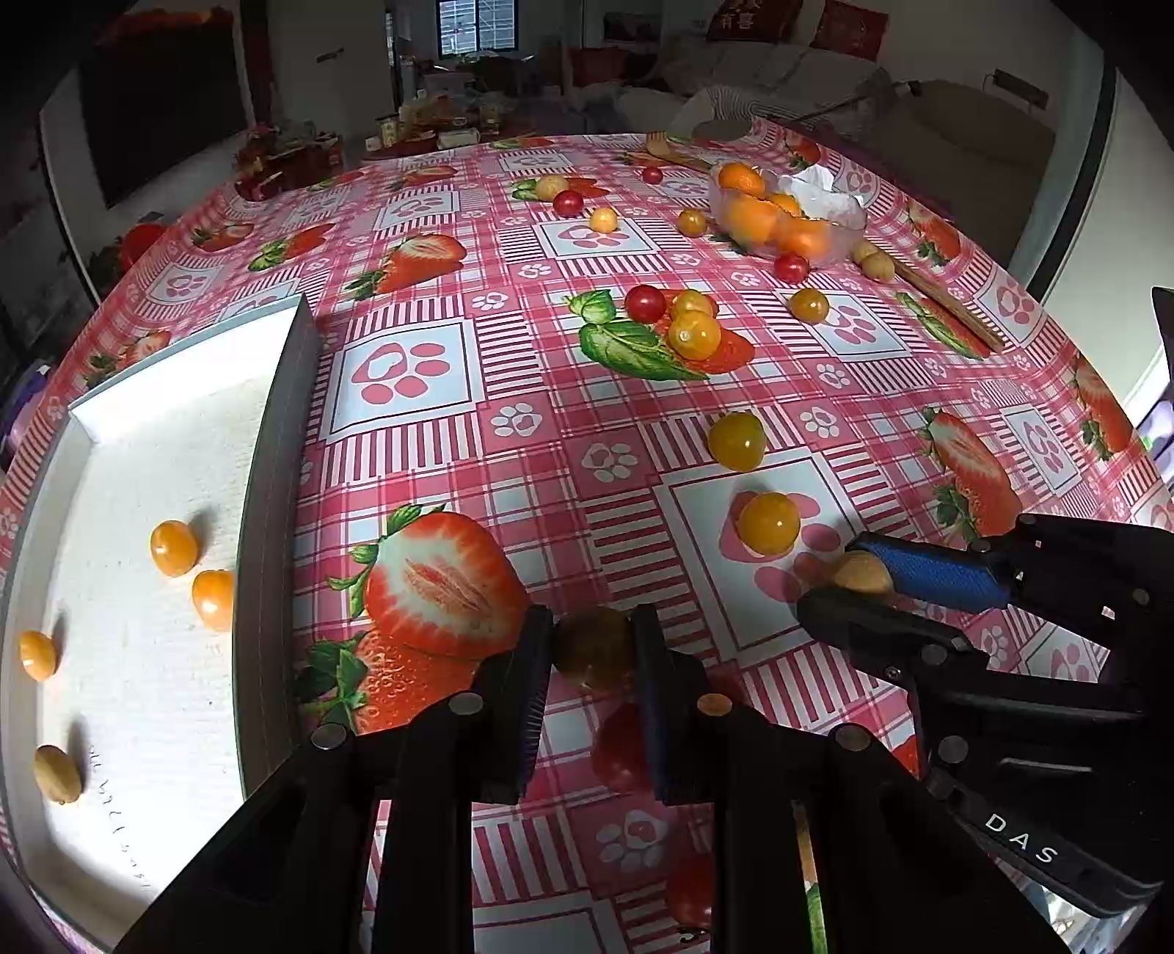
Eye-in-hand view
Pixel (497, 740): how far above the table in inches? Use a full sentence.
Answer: Measured up from the table, pixel (497, 740) is at 1.7in.
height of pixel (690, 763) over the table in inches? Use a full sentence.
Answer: Relative to the table, the height of pixel (690, 763) is 1.8in.
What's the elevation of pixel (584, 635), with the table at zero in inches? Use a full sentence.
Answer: Relative to the table, the height of pixel (584, 635) is 0.7in.
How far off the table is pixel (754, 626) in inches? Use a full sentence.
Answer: Pixel (754, 626) is 0.0in above the table.
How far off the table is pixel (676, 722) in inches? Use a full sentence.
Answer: Measured up from the table, pixel (676, 722) is at 1.7in.
